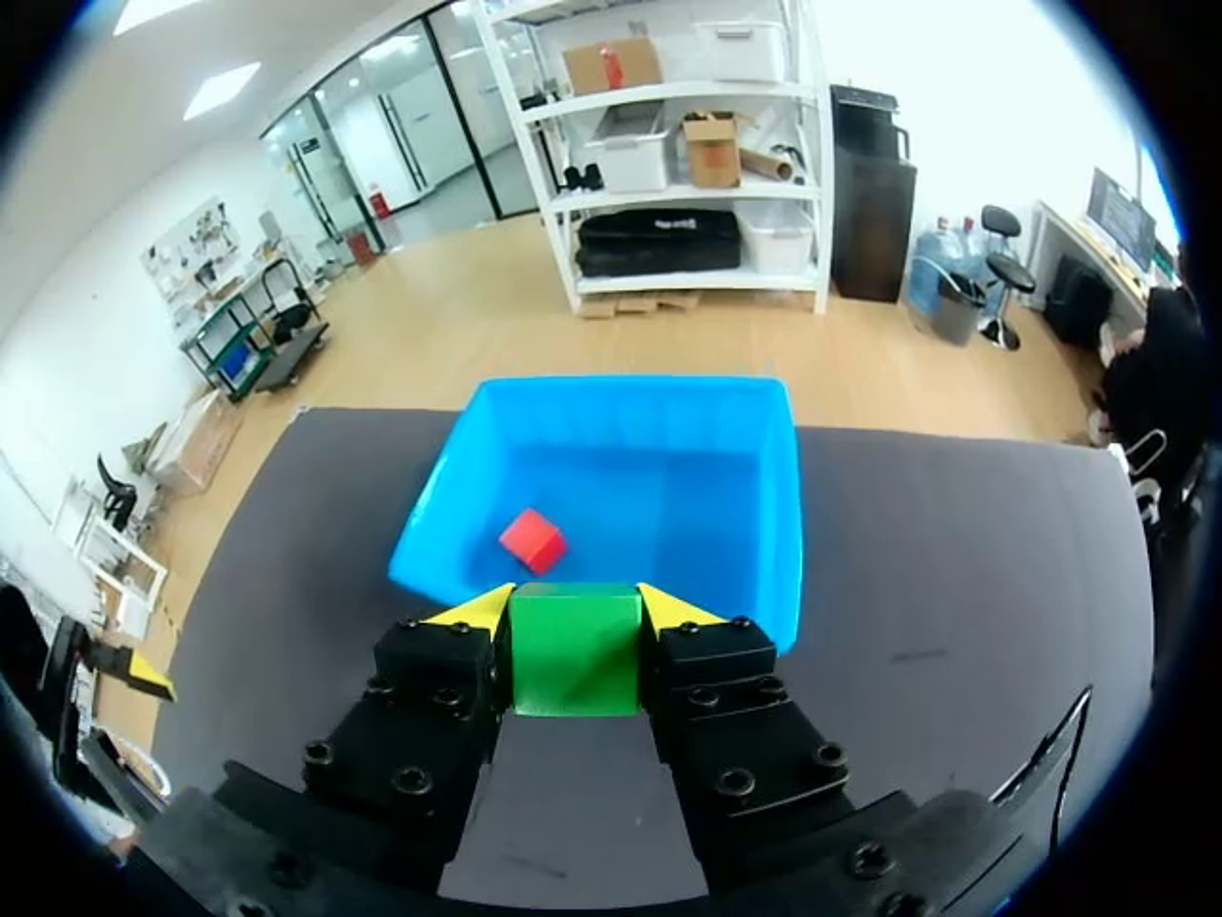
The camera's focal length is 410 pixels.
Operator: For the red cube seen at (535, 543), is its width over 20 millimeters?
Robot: yep
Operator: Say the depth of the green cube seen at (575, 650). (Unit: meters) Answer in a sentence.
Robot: The z-distance from the camera to the green cube seen at (575, 650) is 0.089 meters.
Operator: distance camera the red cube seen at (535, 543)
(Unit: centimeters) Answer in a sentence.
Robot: From where the picture was taken, the red cube seen at (535, 543) is about 25.5 centimeters away.
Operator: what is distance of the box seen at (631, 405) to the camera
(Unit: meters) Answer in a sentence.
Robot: Looking through the camera, the box seen at (631, 405) is about 0.285 meters away.
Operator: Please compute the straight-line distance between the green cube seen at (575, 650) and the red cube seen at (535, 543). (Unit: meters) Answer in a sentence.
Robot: A straight line from the green cube seen at (575, 650) to the red cube seen at (535, 543) would be 0.169 meters long.
